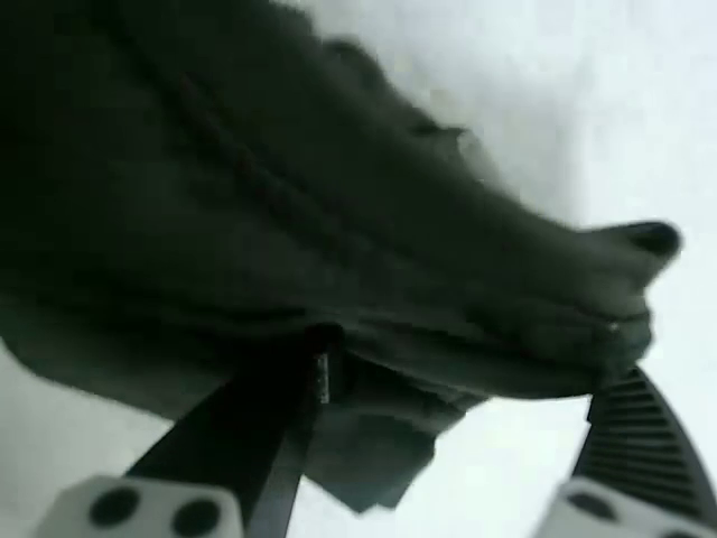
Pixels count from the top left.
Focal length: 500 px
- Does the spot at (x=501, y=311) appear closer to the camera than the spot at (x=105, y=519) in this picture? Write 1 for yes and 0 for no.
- 0
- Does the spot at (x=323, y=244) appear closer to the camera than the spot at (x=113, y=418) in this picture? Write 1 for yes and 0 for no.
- 1
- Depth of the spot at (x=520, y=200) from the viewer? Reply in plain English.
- I'd estimate 10.6 centimetres.
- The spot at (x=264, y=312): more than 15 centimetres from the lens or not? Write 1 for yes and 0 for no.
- 0
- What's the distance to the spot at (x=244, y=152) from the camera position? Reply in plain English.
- Looks like 10.0 centimetres.
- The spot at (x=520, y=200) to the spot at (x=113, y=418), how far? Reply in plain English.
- I'd say 11.8 centimetres.
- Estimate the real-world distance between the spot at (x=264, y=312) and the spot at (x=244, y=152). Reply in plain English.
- My estimate is 3.7 centimetres.
